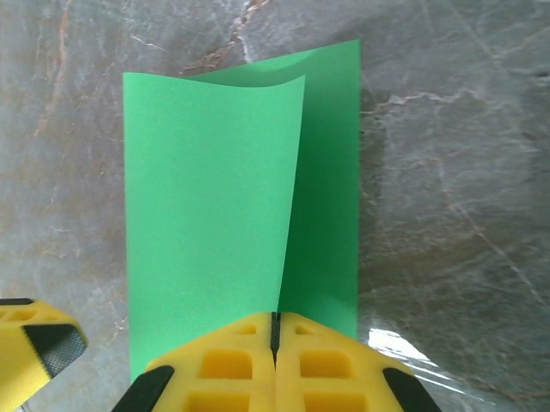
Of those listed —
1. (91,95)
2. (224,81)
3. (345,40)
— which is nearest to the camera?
(345,40)

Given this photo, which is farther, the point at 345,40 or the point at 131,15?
the point at 131,15

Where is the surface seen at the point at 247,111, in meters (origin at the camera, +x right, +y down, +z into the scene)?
(-0.009, -0.028, 0.101)

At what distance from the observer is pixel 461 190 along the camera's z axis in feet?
0.249

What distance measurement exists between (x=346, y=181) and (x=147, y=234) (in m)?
0.081

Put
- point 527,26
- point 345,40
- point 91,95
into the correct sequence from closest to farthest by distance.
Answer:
point 527,26 < point 345,40 < point 91,95

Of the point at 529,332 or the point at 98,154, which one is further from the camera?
the point at 98,154

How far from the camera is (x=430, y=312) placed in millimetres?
86

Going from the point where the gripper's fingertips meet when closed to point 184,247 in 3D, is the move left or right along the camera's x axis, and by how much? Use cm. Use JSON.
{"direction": "left", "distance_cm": 3.4}

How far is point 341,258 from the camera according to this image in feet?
0.320

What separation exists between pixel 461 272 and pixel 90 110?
0.664ft

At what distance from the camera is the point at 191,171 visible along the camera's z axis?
11.4 centimetres

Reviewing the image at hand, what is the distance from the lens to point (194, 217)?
115mm

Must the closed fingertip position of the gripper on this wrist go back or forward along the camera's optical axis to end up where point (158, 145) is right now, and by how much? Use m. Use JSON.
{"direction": "forward", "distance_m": 0.030}

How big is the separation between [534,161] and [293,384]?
0.063 meters

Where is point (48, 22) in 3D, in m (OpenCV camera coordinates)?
(-0.145, -0.114, 0.210)

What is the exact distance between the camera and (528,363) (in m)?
0.074

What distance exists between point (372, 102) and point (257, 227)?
47mm

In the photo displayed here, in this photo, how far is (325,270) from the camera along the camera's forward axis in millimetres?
100

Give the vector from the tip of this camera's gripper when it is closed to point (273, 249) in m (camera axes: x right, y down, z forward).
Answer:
(-0.002, -0.021, 0.007)

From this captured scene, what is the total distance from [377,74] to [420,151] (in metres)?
0.022

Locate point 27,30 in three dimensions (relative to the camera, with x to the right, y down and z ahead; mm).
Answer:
(-178, -123, 237)

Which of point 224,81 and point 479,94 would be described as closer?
point 479,94

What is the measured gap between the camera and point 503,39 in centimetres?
6.6

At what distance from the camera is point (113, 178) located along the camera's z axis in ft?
0.622

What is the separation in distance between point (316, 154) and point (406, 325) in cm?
5.3

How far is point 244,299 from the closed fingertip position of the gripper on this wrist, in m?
0.020
